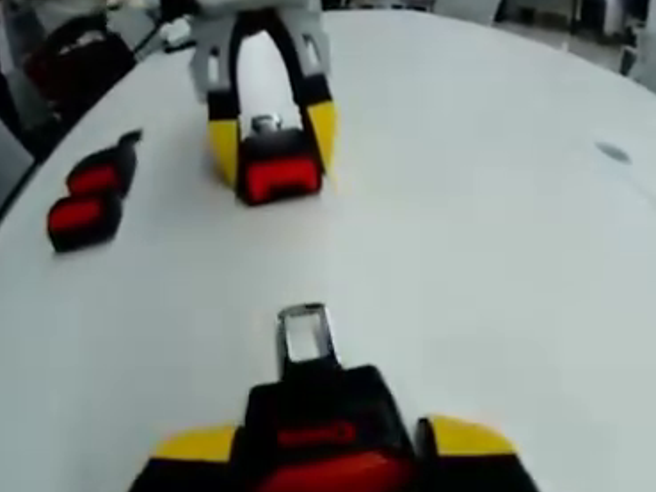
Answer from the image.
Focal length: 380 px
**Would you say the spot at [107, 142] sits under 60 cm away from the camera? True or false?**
true

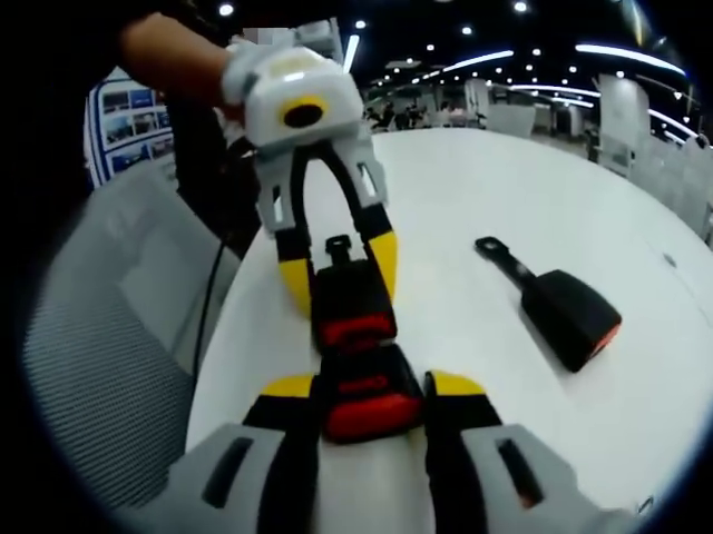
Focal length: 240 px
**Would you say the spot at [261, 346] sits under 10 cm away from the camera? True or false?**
false

